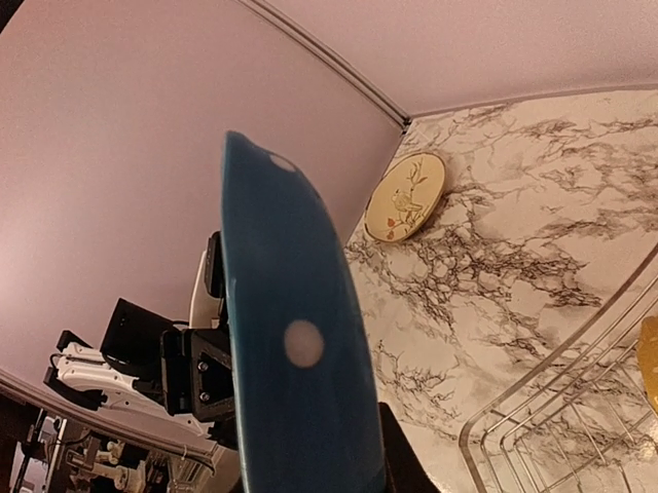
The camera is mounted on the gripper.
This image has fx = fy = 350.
[request] distance from camera to the surface at (43, 50) in cm?
[reply] approx. 50.1 centimeters
[request] Nearer to camera: the surface at (215, 131), or the surface at (502, 451)?
[reply] the surface at (502, 451)
[request] What's the distance to the surface at (95, 307) from the camera position in cm?
[reply] approx. 63.3 centimeters
[request] Is the distance from the camera to the surface at (405, 425) smaller than the distance from the camera to the surface at (311, 147)?
[reply] yes
